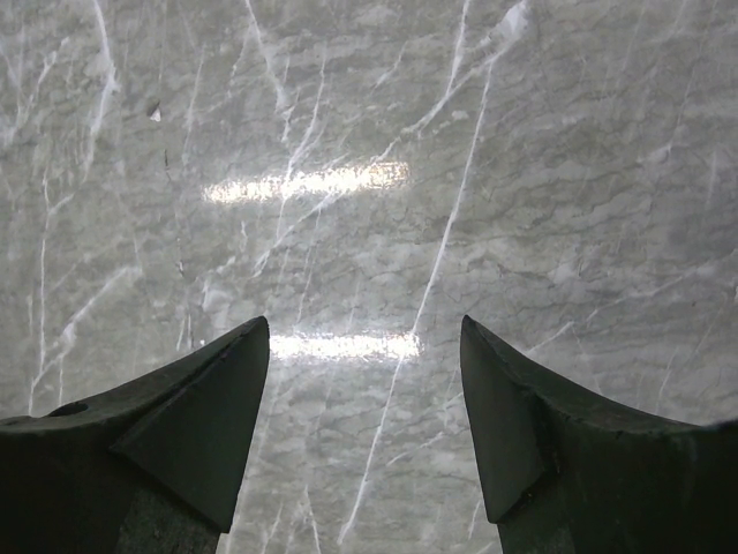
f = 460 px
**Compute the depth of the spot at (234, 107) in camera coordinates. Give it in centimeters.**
28.8 cm

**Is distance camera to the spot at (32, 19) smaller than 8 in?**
No

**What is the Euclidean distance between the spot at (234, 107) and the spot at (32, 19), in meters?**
0.170 m

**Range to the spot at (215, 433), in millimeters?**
102 mm

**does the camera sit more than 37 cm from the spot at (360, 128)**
No

